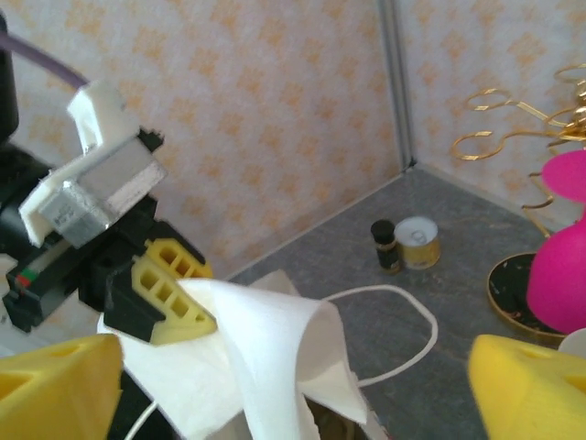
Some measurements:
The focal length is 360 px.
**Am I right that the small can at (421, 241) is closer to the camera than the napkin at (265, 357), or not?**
nope

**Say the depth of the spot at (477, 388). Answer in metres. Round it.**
0.09 metres

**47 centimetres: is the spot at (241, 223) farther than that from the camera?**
yep

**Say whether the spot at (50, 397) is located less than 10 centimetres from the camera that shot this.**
yep

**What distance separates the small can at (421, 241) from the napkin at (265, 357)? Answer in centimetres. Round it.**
52 centimetres

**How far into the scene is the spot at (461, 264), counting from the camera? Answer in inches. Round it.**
25 inches

